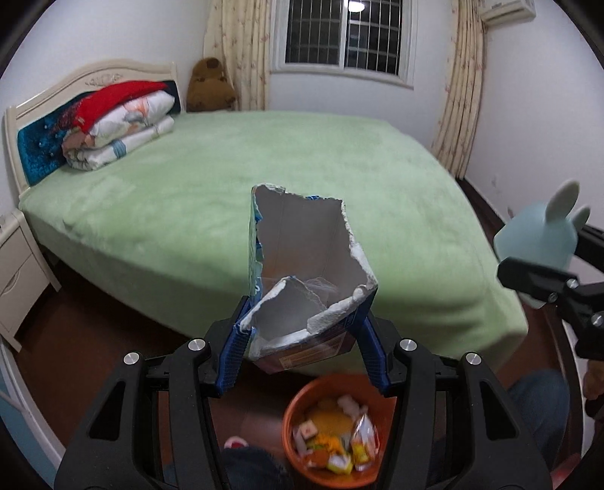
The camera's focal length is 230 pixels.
How far are the point at x=386, y=223 and the point at x=221, y=316 from each other? In centimetres, please. Just the number.
Answer:
32
Between the point at x=486, y=226 and the point at x=221, y=316, what's closest to the camera?
Answer:
point at x=221, y=316
Which object, the point at x=487, y=159 or the point at x=339, y=134, has more distance to the camera?
Answer:
point at x=487, y=159
Which object lies further away from the lens, the point at x=234, y=117 or the point at x=386, y=223?
Answer:
point at x=234, y=117
Say the depth of the point at x=382, y=60. In centimetres, please. Just the number.
Answer:
186
Give the 3D distance separating the point at x=487, y=159 and the point at x=234, y=117. In centimetres, please. Just the number.
Answer:
226
Find the real distance, not the image one, between the point at x=486, y=226 and the point at x=382, y=60. In centimetres, please. Just the number.
Answer:
203
